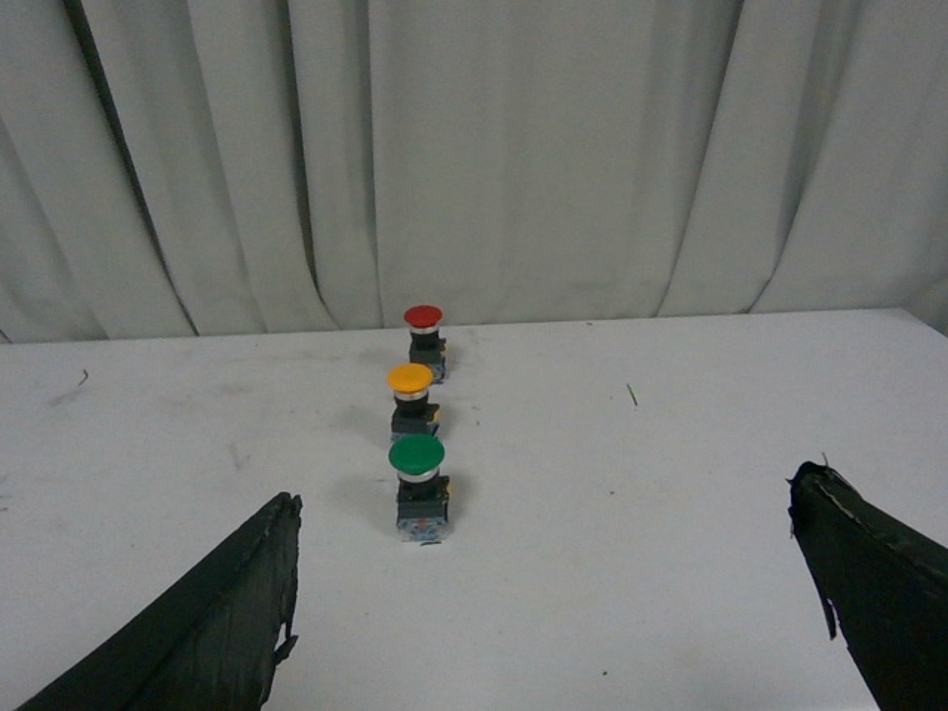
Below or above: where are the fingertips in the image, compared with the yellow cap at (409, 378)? Below.
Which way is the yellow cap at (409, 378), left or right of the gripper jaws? left
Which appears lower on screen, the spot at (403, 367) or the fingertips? The fingertips.
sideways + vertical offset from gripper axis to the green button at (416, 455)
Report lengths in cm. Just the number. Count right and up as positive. [-4.8, -18.5]
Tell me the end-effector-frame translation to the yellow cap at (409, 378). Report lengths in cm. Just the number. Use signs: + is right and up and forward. [-6.3, -18.4, 33.6]
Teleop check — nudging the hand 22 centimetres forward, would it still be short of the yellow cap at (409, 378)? Yes.
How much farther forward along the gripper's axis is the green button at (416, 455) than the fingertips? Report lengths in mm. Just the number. 239
